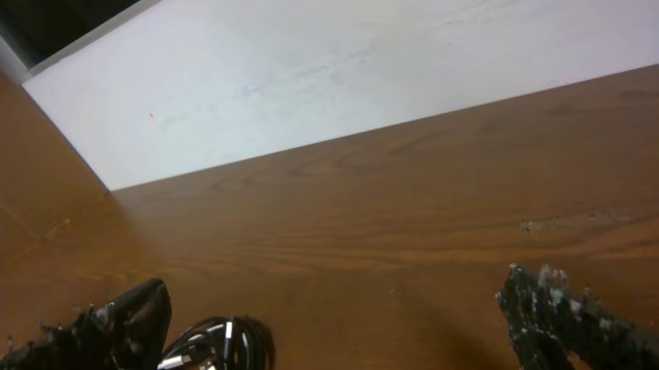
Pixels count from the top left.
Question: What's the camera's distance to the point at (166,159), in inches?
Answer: 34.2 inches or so.

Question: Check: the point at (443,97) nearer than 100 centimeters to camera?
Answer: Yep

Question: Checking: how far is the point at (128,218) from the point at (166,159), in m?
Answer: I get 0.224 meters.

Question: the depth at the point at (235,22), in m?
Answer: That's 0.601 meters.

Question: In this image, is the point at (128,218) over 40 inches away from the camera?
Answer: Nope

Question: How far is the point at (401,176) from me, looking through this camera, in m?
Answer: 0.449 meters or so.

